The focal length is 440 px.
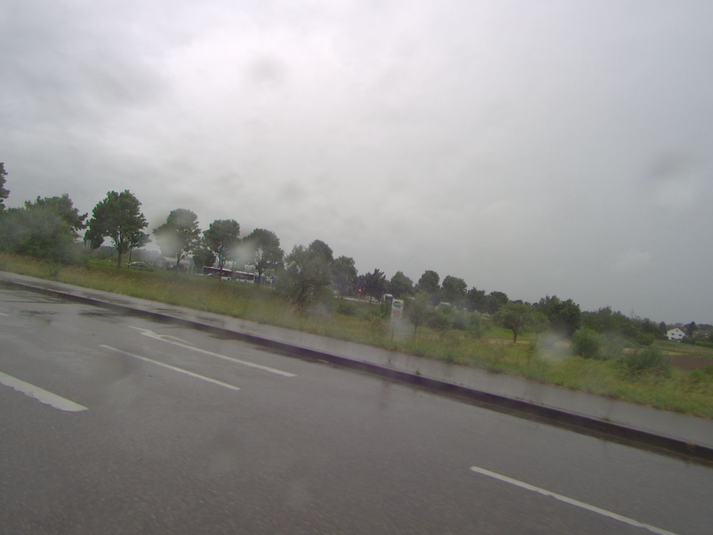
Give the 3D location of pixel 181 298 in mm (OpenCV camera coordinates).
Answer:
(-6344, 1071, 15760)

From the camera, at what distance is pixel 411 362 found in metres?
9.28

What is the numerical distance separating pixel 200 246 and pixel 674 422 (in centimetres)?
6541

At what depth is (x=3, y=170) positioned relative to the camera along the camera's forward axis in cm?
4333

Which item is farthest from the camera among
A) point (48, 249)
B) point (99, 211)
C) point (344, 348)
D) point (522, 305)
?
point (522, 305)

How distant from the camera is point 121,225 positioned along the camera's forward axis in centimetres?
5560

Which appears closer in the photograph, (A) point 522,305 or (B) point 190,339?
(B) point 190,339

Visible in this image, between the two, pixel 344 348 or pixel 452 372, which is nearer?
pixel 452 372

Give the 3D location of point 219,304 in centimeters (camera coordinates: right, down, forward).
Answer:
(-477, 125, 1518)

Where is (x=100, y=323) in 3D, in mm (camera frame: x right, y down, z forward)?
(-5456, 1157, 9235)

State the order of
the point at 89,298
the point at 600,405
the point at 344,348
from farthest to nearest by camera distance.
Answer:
the point at 89,298 > the point at 344,348 > the point at 600,405

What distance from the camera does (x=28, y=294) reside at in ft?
44.1

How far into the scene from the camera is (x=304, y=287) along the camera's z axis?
45.7 meters

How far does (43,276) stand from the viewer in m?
17.1

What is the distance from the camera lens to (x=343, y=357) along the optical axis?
8732 mm

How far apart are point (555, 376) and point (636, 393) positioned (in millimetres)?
1489

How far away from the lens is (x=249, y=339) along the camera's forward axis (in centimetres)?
967

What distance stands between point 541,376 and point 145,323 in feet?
29.7

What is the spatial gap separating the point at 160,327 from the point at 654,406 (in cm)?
1009

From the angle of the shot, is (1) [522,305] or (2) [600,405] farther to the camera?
(1) [522,305]

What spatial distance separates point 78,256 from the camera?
42.8m

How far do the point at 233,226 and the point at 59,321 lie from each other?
215ft

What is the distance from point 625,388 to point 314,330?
7147 millimetres
